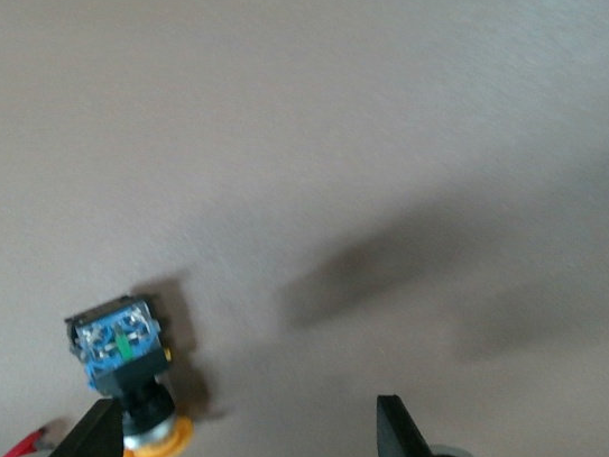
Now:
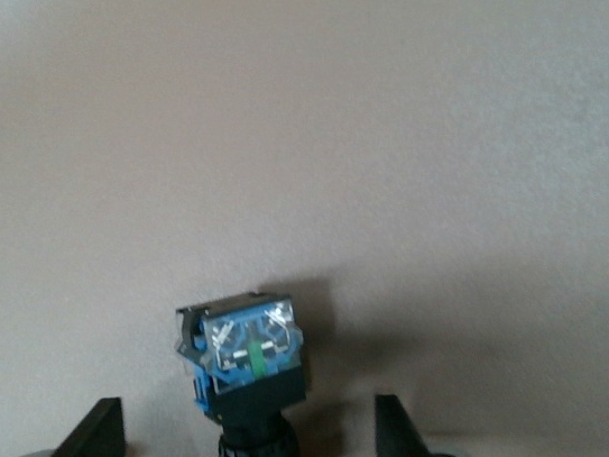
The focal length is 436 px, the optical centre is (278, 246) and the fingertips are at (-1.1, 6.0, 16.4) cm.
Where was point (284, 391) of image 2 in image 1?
[150, 365]
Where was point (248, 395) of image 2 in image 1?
[122, 374]
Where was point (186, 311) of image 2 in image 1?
[70, 320]
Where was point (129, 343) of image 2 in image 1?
[45, 342]
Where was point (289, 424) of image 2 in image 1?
[162, 386]
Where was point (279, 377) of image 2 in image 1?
[144, 357]
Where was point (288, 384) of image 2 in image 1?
[153, 360]
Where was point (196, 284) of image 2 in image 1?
[85, 292]
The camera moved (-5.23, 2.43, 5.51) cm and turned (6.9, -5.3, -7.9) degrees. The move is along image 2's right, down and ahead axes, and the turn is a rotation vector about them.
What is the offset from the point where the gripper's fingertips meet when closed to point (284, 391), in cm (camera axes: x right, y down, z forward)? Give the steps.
Same point in image 1: (150, 365)
Lens distortion: small
Corrected for the turn = (150, 365) rotated by (-6.9, 5.3, 7.9) degrees = (170, 403)
Shift in x = 170 − 284 = -114 px
Pixels from centre = 170 − 278 = -108 px
Depth = (focal length × move right − pixels from centre × move ahead) ÷ shift = (436 × (-5.23) − (-108) × 5.51) ÷ (-114) = (-2280.28 − (-595.08)) ÷ (-114) = -1685.2 ÷ (-114) = 14.8 cm
Right of the camera = (x − centre x) × depth ÷ focal length = (284 − 278) × 14.8 ÷ 436 = 0.2 cm
Down from the camera = (y − centre y) × depth ÷ focal length = (391 − 246) × 14.8 ÷ 436 = 4.9 cm
From the fingertips = (right, down, depth) − fingertips = (0.2, 4.9, 14.8) − (-1.1, 6.0, 16.4) = (1.3, -1.1, -1.6) cm
Would closing now pinch that exact spot? maybe
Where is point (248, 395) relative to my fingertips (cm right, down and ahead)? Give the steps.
Same point in image 1: (122, 374)
Lens distortion: small
Corrected for the turn = (122, 374) rotated by (-6.9, 5.3, 7.9) degrees = (141, 408)
Shift in x = 141 − 248 = -107 px
Pixels from centre = 141 − 278 = -137 px
Depth = (focal length × move right − pixels from centre × move ahead) ÷ shift = (436 × (-5.23) − (-137) × 5.51) ÷ (-107) = (-2280.28 − (-754.87)) ÷ (-107) = -1525.41 ÷ (-107) = 14.3 cm
Right of the camera = (x − centre x) × depth ÷ focal length = (248 − 278) × 14.3 ÷ 436 = -1.0 cm
Down from the camera = (y − centre y) × depth ÷ focal length = (395 − 246) × 14.3 ÷ 436 = 4.9 cm
From the fingertips = (right, down, depth) − fingertips = (-1.0, 4.9, 14.3) − (-1.1, 6.0, 16.4) = (0.1, -1.1, -2.1) cm
Would closing now pinch that exact spot? maybe
